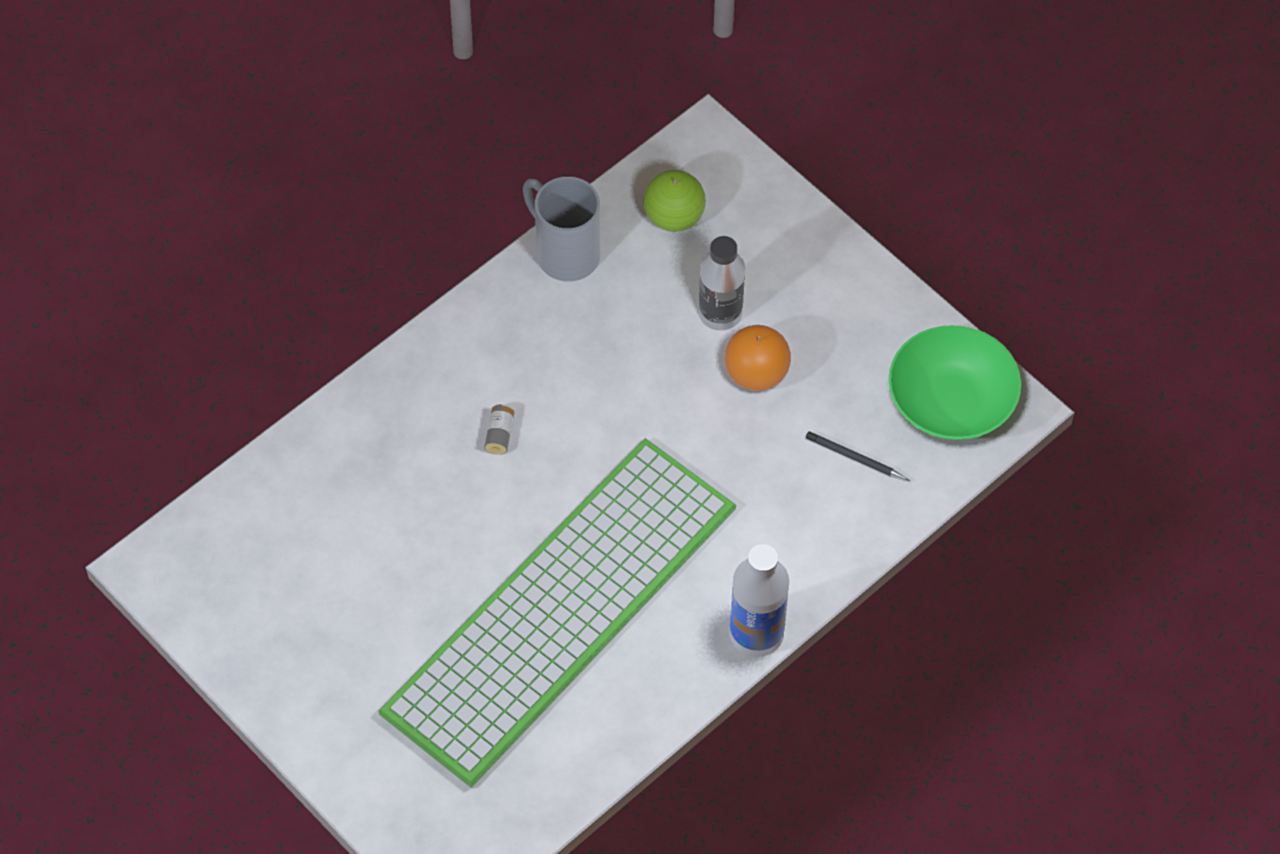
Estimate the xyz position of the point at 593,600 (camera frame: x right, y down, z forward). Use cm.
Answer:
(-5.0, 18.5, 348.4)

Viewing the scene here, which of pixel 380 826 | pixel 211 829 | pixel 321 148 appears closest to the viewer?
pixel 380 826

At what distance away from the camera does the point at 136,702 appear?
13.825 ft

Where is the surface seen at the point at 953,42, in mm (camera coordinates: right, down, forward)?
(456, -560, 4751)

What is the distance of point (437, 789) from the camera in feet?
11.13

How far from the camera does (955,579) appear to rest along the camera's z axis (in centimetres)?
431.1

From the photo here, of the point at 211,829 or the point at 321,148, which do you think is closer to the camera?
the point at 211,829

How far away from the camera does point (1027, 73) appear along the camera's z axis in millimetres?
4724

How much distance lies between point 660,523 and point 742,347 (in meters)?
0.22

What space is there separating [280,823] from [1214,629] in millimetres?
1239

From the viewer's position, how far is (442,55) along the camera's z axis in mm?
4734

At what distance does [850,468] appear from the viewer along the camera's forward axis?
3.59 meters

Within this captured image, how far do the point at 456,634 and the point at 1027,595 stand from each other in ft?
3.58

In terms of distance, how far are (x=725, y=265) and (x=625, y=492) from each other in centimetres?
27.3

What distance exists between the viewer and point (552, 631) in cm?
346.5

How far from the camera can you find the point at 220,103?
4.69 metres

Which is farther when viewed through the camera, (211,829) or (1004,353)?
(211,829)
